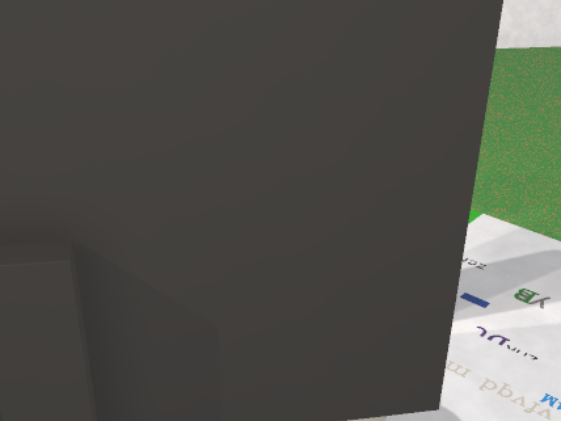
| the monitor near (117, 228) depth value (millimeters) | 481 |
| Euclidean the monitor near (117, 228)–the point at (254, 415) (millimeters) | 186 |
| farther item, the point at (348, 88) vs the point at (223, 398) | point at (223, 398) |
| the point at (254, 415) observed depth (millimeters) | 572 |
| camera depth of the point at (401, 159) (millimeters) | 492 |
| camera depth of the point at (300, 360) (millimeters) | 555 |
